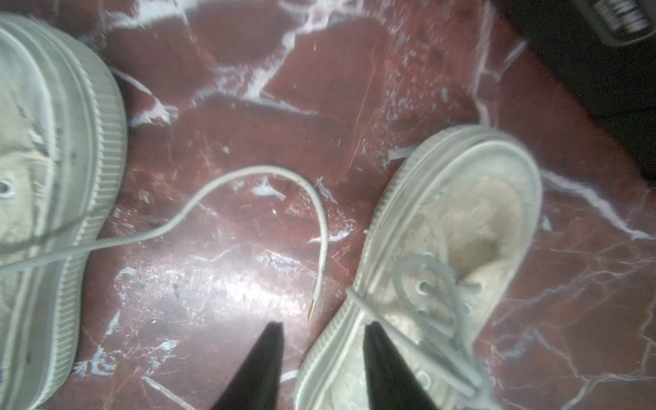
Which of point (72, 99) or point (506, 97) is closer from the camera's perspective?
point (72, 99)

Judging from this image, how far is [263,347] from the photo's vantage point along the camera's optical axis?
0.078 meters

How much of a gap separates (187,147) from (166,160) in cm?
1.8

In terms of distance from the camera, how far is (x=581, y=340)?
20.9cm

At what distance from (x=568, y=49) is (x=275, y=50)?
206 millimetres

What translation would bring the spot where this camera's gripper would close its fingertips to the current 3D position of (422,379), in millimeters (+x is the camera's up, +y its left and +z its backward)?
(-41, -55, -32)

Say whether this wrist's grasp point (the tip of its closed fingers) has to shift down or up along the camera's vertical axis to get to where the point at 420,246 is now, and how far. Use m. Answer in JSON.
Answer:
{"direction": "up", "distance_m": 0.026}

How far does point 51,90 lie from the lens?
0.123 m

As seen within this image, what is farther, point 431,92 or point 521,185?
point 431,92

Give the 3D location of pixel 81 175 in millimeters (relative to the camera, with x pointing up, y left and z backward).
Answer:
(15, 147, -141)

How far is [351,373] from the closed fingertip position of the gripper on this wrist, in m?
0.068

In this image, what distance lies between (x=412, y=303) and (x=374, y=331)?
61 millimetres

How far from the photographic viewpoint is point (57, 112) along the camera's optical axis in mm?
125

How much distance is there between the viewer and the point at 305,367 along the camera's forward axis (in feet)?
0.605

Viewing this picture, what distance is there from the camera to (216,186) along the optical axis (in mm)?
176

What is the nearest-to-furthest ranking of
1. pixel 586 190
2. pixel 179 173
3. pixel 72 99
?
pixel 72 99 < pixel 179 173 < pixel 586 190

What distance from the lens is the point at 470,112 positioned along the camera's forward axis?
0.182m

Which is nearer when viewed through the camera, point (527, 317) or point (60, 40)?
point (60, 40)

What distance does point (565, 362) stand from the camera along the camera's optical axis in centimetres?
21.0

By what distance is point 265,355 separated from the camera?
0.243 ft

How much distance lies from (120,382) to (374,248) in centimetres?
22.8

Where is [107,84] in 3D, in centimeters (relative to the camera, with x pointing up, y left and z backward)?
(7.1, 13.8, -14.8)

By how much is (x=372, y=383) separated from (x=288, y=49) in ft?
0.631

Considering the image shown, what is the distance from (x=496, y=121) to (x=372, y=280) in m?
0.156

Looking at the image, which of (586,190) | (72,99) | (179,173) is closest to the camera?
(72,99)

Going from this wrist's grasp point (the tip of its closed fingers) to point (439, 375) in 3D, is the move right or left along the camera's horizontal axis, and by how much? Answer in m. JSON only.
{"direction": "right", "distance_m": 0.059}

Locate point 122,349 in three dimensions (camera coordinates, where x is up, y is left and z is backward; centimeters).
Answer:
(-11.0, 16.0, -18.4)
